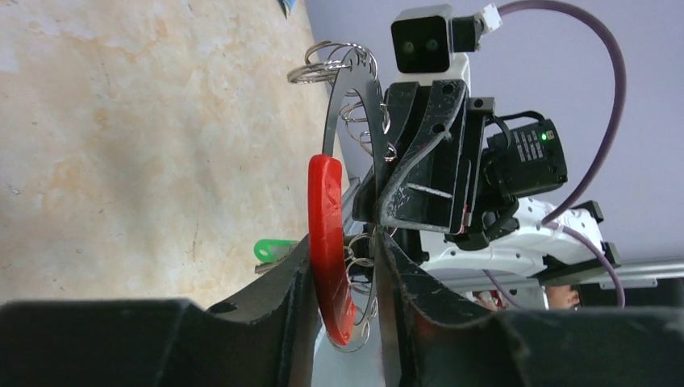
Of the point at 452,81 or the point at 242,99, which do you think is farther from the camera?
the point at 242,99

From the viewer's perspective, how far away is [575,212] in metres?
0.451

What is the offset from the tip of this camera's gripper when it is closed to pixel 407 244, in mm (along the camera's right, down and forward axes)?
(82, 50, 328)

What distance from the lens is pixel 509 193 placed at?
11.70 inches

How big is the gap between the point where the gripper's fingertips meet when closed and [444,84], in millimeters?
137

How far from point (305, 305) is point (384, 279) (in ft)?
0.085

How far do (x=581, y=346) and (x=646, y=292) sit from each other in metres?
1.097

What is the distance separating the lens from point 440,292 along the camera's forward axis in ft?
0.276

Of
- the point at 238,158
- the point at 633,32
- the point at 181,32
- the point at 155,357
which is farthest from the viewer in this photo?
the point at 633,32

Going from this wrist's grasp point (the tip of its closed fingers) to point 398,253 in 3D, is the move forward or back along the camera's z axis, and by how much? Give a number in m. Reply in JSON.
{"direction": "back", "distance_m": 0.033}

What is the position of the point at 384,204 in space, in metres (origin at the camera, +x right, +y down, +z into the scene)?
(0.018, 0.005, 0.169)

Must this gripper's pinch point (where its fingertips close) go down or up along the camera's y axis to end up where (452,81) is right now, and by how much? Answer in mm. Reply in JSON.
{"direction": "up", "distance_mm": 94}

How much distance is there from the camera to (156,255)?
0.846 feet

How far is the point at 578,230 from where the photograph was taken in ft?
1.414

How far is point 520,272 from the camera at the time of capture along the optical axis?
512 mm

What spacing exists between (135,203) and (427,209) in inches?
8.04

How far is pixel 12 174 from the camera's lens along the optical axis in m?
0.181

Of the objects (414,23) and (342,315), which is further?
(414,23)

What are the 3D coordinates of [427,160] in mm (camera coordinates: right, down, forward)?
(51, -21, 221)

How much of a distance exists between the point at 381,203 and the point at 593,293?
95.8cm

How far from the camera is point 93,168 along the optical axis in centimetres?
22.2

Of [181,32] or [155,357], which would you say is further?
[181,32]

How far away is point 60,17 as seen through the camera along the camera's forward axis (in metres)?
0.217

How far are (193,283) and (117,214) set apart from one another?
0.087 metres

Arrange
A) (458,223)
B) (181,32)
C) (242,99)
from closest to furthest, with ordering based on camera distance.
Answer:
1. (458,223)
2. (181,32)
3. (242,99)

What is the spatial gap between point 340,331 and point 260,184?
31.5cm

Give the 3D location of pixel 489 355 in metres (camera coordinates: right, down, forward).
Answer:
(0.016, 0.018, 0.039)
